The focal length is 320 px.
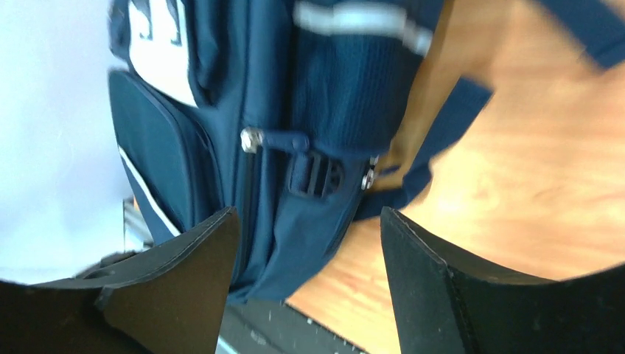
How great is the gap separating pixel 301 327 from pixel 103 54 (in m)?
0.682

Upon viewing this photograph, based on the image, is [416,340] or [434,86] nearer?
[416,340]

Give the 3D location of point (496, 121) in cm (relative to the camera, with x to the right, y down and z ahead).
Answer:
(12.8, -3.7, 21.4)

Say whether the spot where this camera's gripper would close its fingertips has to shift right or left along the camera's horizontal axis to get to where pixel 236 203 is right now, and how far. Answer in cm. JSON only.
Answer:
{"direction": "left", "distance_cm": 4.5}

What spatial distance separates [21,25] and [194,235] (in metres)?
0.740

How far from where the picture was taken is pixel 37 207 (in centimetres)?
63.5

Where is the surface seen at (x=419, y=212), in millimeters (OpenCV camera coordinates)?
(90, 30, 256)

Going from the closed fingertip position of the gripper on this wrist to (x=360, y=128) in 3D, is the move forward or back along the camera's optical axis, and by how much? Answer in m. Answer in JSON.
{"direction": "forward", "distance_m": 0.042}

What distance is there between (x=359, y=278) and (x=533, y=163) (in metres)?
0.175

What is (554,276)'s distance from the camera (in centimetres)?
19.8

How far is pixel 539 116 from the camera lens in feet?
0.648

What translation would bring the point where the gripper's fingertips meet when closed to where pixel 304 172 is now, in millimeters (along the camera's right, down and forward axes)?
(2, -20, 58)

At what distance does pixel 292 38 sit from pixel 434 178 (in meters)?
0.148

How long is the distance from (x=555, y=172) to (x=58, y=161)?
80.8 cm

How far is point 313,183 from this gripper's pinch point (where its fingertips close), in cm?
6.3

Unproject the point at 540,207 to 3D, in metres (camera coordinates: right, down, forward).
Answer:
(0.148, 0.021, 0.200)

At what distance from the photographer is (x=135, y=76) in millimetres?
272

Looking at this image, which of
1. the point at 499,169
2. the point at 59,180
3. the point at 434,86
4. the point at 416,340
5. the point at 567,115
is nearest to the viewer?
the point at 416,340

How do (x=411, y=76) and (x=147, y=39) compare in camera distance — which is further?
(x=147, y=39)

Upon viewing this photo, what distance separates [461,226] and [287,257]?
13.3 cm

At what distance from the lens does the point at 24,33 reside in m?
0.579

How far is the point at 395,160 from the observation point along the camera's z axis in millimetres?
267

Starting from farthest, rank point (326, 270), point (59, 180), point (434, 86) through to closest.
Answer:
point (59, 180) → point (326, 270) → point (434, 86)

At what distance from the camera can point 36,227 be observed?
2.103 feet

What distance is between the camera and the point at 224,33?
180 millimetres

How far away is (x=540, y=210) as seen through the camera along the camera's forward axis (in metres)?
0.200

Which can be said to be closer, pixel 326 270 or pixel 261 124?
pixel 261 124
